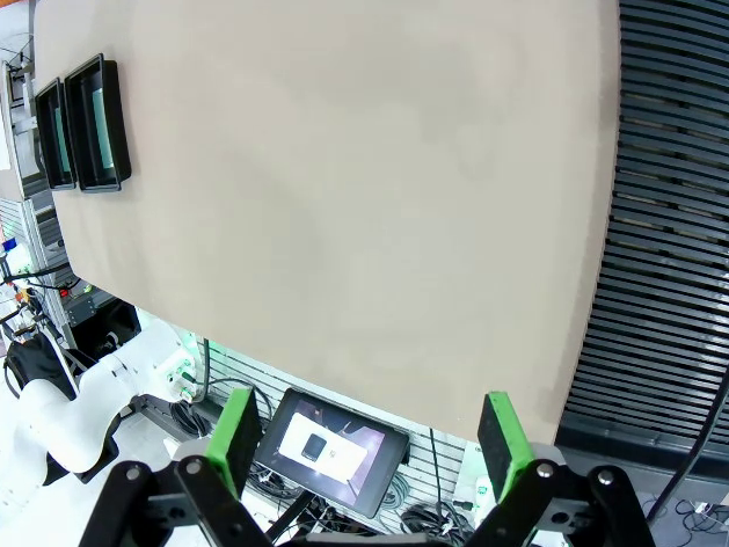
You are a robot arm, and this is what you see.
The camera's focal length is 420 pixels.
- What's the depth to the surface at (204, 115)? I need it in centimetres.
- approximately 38.9cm
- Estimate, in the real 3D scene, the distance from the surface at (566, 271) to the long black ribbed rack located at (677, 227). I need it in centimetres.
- approximately 9.2cm
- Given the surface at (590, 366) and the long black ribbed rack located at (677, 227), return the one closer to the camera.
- the long black ribbed rack located at (677, 227)
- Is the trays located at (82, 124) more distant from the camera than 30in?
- no
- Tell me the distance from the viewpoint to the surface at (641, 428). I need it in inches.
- approximately 10.4in
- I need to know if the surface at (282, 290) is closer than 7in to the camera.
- no
